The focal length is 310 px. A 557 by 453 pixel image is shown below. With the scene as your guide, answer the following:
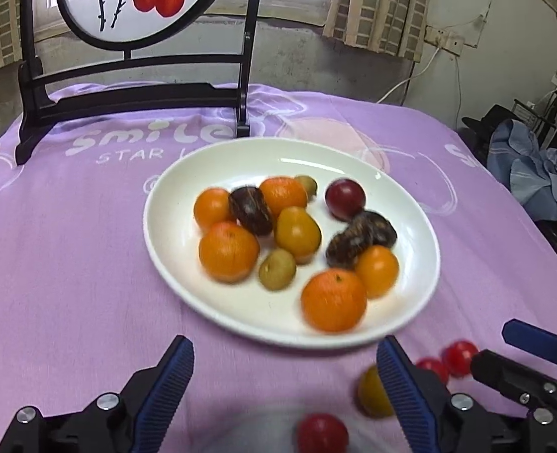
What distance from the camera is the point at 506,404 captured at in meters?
0.165

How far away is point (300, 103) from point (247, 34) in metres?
0.183

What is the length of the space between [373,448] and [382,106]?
0.590 meters

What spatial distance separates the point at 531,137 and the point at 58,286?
142.7cm

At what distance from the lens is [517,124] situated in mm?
823

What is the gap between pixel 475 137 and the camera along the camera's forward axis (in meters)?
1.066

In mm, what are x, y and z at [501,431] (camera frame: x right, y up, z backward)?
(63, -55, -54)

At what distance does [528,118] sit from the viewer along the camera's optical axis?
99.4cm

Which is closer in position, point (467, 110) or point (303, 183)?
point (303, 183)

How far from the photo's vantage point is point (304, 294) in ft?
0.630

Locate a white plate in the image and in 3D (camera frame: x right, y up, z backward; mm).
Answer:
[209,293], at (-48, -46, -206)

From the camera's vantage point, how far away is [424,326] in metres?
0.220

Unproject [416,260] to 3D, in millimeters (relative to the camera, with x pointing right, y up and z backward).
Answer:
(122, -28, -251)

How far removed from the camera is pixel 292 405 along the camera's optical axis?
16.4cm

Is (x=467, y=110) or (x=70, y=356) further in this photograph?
(x=467, y=110)

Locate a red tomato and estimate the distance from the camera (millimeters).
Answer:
(321, 437), 132 millimeters

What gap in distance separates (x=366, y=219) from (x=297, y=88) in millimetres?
922

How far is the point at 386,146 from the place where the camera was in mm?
432

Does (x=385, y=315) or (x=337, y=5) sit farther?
(x=337, y=5)
